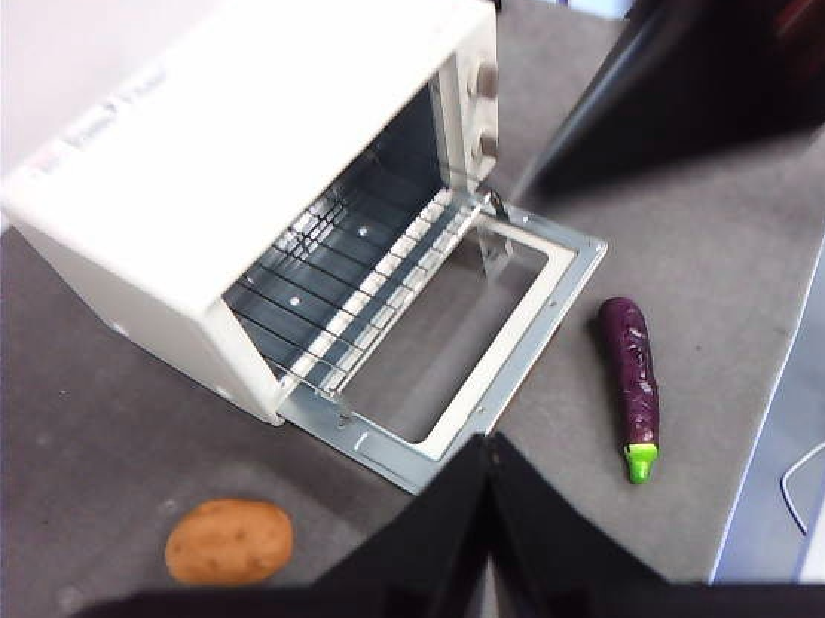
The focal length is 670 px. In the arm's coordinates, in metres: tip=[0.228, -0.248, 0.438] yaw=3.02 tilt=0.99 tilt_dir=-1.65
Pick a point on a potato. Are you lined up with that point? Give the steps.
Potato: at (231, 542)
Where the gripper would land if lowered straight down: below the image
Error right in the image ≈ -0.216 m
Error up in the image ≈ 0.115 m
Image right, in the arm's axes = (cos(yaw), sin(yaw)) = (cos(3.02), sin(3.02)) = (-0.993, 0.121)
Image up, in the arm's axes = (-sin(yaw), cos(yaw)) = (-0.121, -0.993)
Move = error right · image right + error up · image up = -0.216 · (-0.993, 0.121) + 0.115 · (-0.121, -0.993) = (0.201, -0.140) m
Target = tip + move = (0.228, -0.248) + (0.201, -0.140) = (0.429, -0.388) m
Length of the move = √(0.201² + (-0.140)²) = 0.245 m
Lined up (within 0.02 m)? 0.245 ≥ 0.02, so no
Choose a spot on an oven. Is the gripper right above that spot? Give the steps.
Oven: at (253, 186)
Where the gripper would land if lowered straight down: below the image
Error right in the image ≈ -0.175 m
Error up in the image ≈ 0.304 m
Image right, in the arm's axes = (cos(yaw), sin(yaw)) = (cos(3.02), sin(3.02)) = (-0.993, 0.121)
Image up, in the arm's axes = (-sin(yaw), cos(yaw)) = (-0.121, -0.993)
Move = error right · image right + error up · image up = -0.175 · (-0.993, 0.121) + 0.304 · (-0.121, -0.993) = (0.137, -0.323) m
Target = tip + move = (0.228, -0.248) + (0.137, -0.323) = (0.365, -0.571) m
Length of the move = √(0.137² + (-0.323)²) = 0.351 m
Lined up (within 0.02 m)? 0.351 ≥ 0.02, so no
